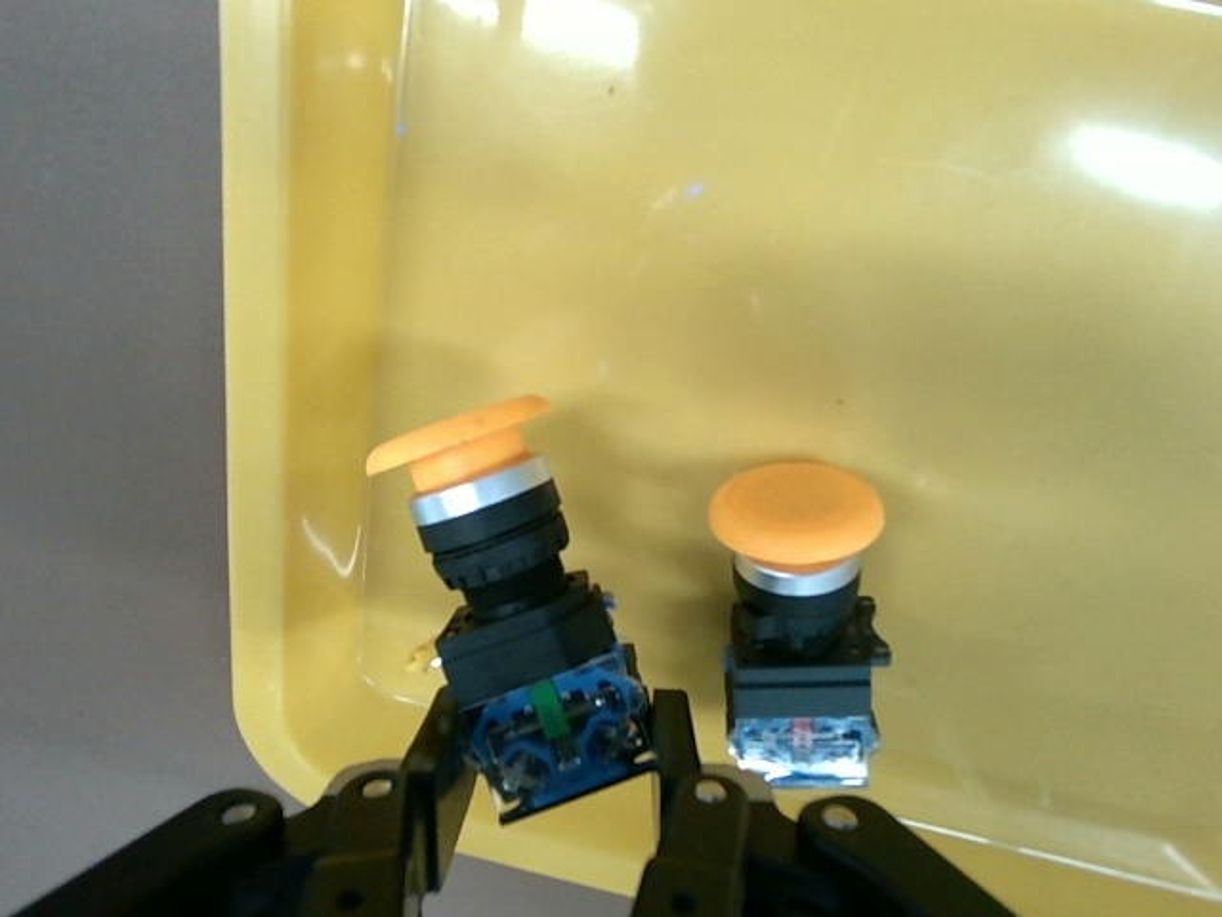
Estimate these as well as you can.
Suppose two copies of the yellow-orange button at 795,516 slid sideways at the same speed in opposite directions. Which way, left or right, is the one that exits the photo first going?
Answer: right
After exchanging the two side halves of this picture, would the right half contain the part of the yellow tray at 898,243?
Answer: no
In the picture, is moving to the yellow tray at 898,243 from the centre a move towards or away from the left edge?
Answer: away from
